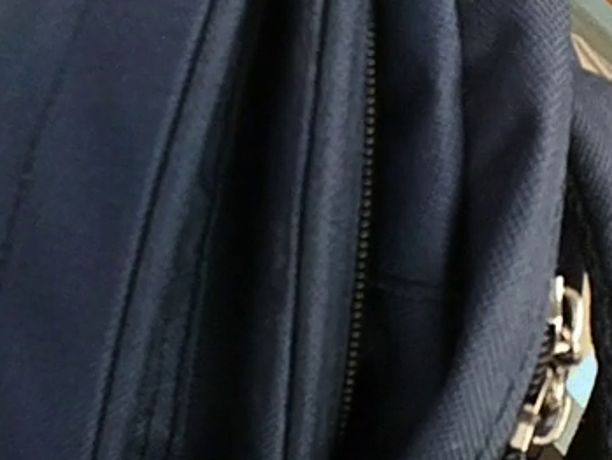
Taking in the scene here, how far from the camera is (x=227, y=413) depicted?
88 millimetres

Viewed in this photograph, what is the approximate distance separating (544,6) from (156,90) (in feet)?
0.208

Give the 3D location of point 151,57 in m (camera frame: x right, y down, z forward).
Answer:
(-0.026, -0.030, 0.096)

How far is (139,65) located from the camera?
96 millimetres

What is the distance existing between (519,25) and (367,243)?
42 mm

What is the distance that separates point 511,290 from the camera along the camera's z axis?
8.4cm

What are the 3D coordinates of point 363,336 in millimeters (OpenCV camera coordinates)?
(9, 16, 90)

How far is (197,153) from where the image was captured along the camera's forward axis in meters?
0.095

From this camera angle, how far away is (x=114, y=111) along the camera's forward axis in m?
0.096

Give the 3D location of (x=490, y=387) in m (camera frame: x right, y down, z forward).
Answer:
(0.028, 0.023, 0.084)

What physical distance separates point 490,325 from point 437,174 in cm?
2.4

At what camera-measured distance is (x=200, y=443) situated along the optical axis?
0.293ft

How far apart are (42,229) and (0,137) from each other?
0.021 m

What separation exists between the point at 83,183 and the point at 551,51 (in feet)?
0.258

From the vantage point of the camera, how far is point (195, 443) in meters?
0.089

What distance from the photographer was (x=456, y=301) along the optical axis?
88mm

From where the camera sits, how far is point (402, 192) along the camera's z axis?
8.8cm

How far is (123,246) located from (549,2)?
78 mm
